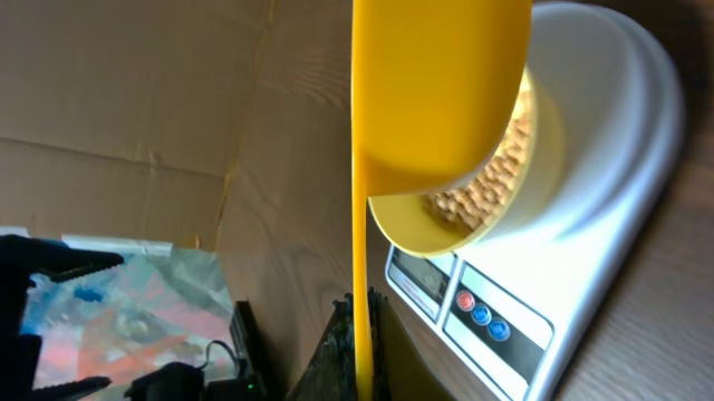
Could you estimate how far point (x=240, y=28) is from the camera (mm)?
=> It's about 836 mm away.
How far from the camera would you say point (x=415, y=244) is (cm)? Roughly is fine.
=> Roughly 20 cm.
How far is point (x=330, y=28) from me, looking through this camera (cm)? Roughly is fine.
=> Maybe 54 cm.
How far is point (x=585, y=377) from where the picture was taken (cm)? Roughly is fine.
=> Its depth is about 19 cm.
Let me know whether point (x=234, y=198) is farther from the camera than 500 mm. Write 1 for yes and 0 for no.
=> 1
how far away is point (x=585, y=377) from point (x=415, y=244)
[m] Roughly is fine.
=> Somewhere around 0.11 m.
